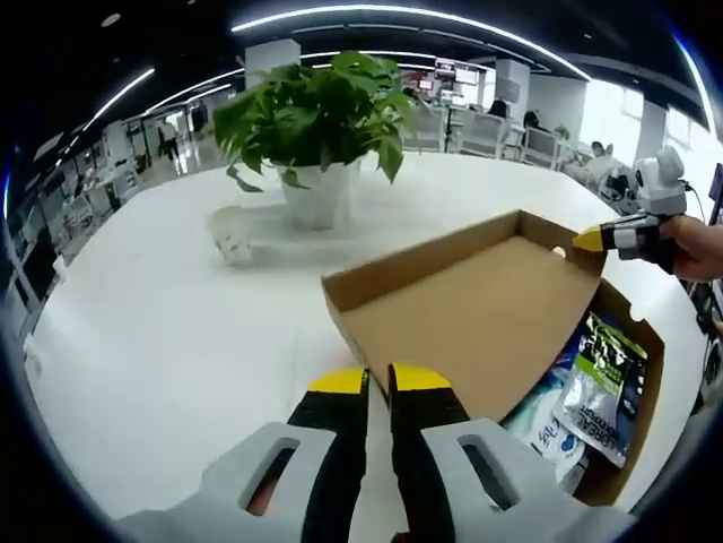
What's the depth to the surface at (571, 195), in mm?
664 mm
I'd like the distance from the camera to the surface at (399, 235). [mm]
413 mm
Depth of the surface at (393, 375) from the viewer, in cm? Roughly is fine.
10 cm
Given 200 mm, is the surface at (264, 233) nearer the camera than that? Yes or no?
no
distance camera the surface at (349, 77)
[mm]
207 mm
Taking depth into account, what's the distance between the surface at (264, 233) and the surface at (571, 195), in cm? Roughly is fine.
103 cm
